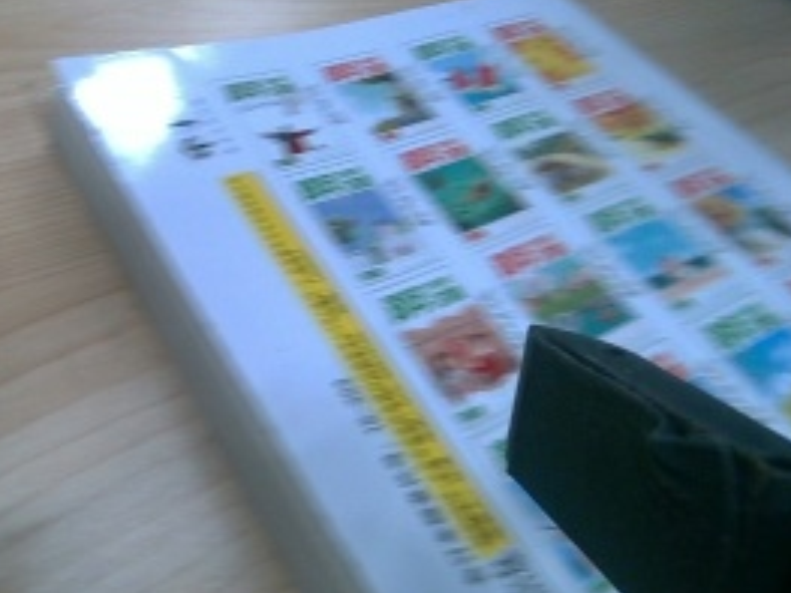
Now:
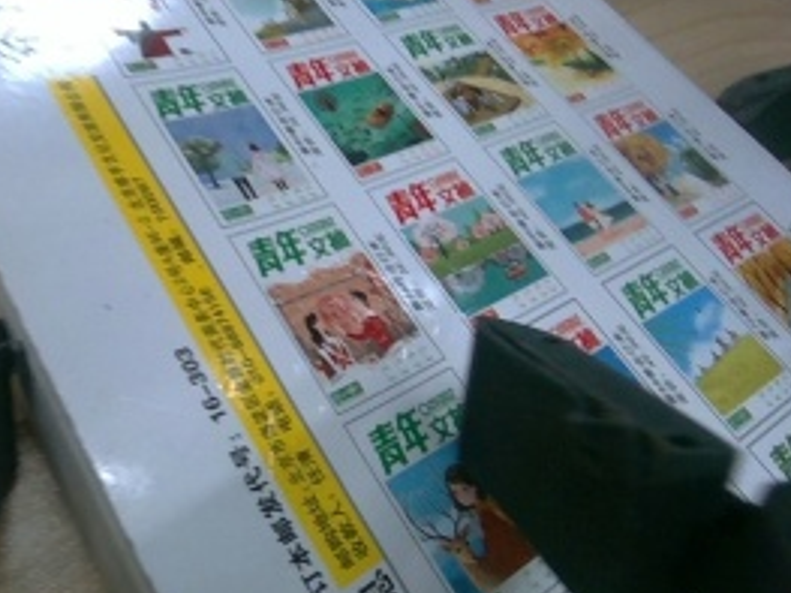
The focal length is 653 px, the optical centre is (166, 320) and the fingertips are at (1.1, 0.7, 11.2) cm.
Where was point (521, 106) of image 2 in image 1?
[604, 176]
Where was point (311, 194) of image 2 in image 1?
[430, 257]
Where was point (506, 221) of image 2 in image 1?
[598, 273]
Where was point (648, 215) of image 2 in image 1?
[727, 264]
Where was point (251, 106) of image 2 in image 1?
[375, 189]
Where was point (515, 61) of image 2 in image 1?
[596, 138]
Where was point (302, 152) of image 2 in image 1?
[420, 223]
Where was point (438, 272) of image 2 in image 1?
[541, 317]
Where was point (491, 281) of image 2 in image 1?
[590, 324]
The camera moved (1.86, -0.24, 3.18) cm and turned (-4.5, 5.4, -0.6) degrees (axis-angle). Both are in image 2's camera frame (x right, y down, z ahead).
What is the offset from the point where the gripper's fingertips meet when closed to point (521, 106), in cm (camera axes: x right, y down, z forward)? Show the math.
Match in image 1: (604, 176)
Lens distortion: small
Corrected for the turn = (604, 176) rotated by (4.5, -5.4, 0.6) degrees = (529, 135)
Disparity in y = 135 - 106 = 29 px
Pixels from centre = 135 - 320 = -185 px
Depth = (focal length · move down - pixels from centre · move ahead) / disparity = (653 · (-0.24) - (-185) · 3.18) / 29 = (-156.72 - (-588.3)) / 29 = 431.58 / 29 = 14.9 cm
Right of the camera = (x - centre x) · depth / focal length = (521 - 166) · 14.9 / 653 = 8.1 cm
Down from the camera = (y - centre y) · depth / focal length = (106 - 320) · 14.9 / 653 = -4.9 cm
Offset = (right, down, depth) - fingertips = (8.1, -4.9, 14.9) - (1.1, 0.7, 11.2) = (7.0, -5.6, 3.7) cm
Would closing now pinch that exact spot? no
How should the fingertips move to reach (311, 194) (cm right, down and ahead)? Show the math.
Match in image 1: (430, 257)
Lens distortion: small
Corrected for the turn = (430, 257) rotated by (4.5, -5.4, 0.6) degrees = (364, 210)
Disparity in x = 364 - 311 = 53 px
Pixels from centre = 364 - 166 = 198 px
Depth = (focal length · move right - pixels from centre · move ahead) / disparity = (653 · 1.86 - 198 · 3.18) / 53 = (1214.58 - 629.64) / 53 = 584.94 / 53 = 11.0 cm
Right of the camera = (x - centre x) · depth / focal length = (311 - 166) · 11.0 / 653 = 2.4 cm
Down from the camera = (y - centre y) · depth / focal length = (194 - 320) · 11.0 / 653 = -2.1 cm
Offset = (right, down, depth) - fingertips = (2.4, -2.1, 11.0) - (1.1, 0.7, 11.2) = (1.3, -2.8, -0.2) cm
Would closing now pinch that exact spot? no
